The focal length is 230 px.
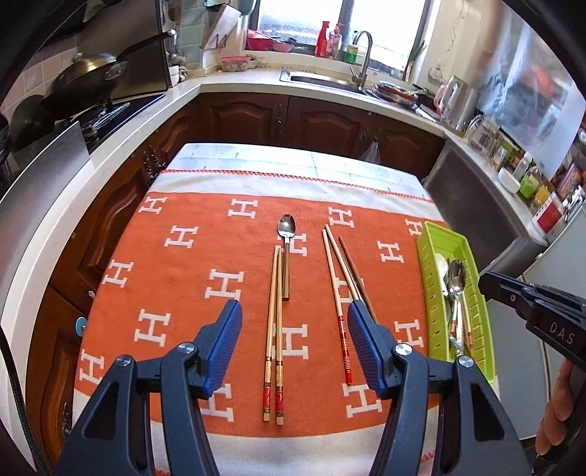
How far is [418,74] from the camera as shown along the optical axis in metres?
0.938

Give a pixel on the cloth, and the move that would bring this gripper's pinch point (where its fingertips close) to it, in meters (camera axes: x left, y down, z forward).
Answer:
(176,278), offset (0.157, 0.006, 0.147)

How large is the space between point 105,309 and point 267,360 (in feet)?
0.771

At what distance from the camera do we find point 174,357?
6.8cm

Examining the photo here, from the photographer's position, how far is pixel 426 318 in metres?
0.294

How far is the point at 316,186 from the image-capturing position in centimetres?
44.5

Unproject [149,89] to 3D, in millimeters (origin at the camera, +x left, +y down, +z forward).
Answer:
(525, -589, 553)

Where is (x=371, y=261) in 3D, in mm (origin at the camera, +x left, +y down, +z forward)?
(-128, 20, 347)

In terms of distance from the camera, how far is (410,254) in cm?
37.2

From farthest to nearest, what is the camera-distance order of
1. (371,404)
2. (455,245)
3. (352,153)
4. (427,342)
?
1. (352,153)
2. (455,245)
3. (427,342)
4. (371,404)

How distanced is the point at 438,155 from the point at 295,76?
0.823 m

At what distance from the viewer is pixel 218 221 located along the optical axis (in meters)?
0.350

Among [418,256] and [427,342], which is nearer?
[427,342]

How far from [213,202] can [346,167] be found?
33.6cm

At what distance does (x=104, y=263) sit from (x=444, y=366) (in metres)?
0.519

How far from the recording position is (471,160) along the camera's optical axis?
0.614 meters

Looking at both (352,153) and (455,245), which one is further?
(352,153)

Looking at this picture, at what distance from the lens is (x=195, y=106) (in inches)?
26.24
